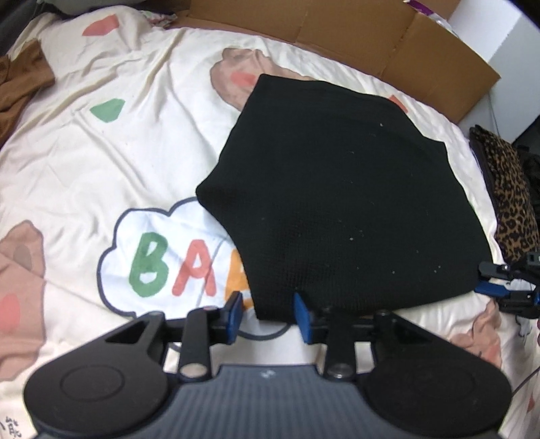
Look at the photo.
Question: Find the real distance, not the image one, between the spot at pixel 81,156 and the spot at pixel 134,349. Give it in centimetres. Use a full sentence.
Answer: The distance from the spot at pixel 81,156 to the spot at pixel 134,349 is 22.1 centimetres.

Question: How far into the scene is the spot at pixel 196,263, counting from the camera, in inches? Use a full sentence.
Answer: From the lens, the spot at pixel 196,263 is about 6.9 inches away.

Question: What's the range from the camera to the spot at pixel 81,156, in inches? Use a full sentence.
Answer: The spot at pixel 81,156 appears at a camera distance of 7.3 inches.

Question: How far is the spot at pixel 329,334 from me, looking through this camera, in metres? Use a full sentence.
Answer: From where the picture was taken, the spot at pixel 329,334 is about 0.082 metres away.

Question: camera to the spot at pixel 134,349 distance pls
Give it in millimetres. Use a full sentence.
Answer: The distance between the lens and the spot at pixel 134,349 is 64 millimetres.

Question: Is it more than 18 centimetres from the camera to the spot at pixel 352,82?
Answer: yes

